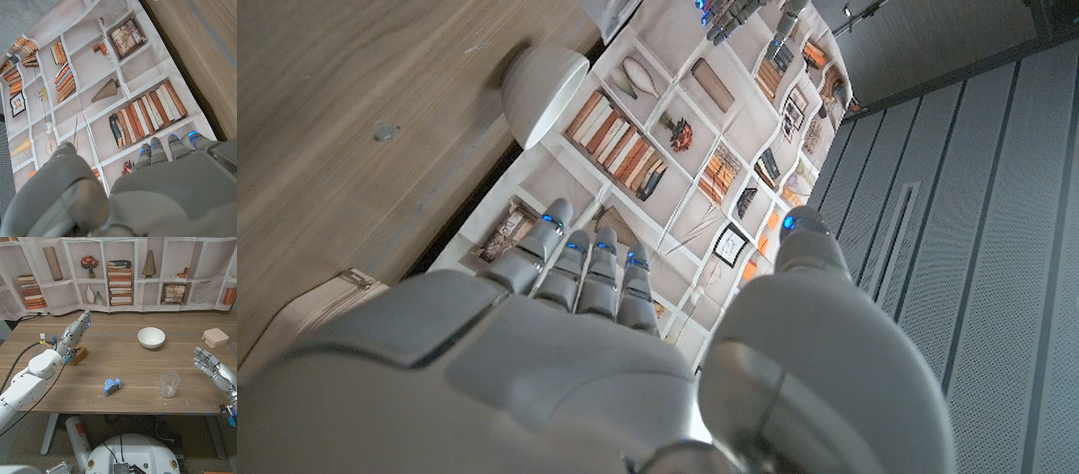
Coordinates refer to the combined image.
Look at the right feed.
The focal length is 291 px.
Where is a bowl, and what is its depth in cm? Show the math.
Position in the image: (542, 89)
Endpoints: (510, 128), (563, 47)
Size in pixels = sqrt((563 - 510)**2 + (128 - 47)**2) = 97 px
Physical size ~ 11.2 cm
Distance from the camera = focal length * physical size / size in pixels = 291 * 11.2 / 97 = 33.6 cm
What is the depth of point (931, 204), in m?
1.473
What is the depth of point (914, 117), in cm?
186.0
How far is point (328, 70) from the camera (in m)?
0.150
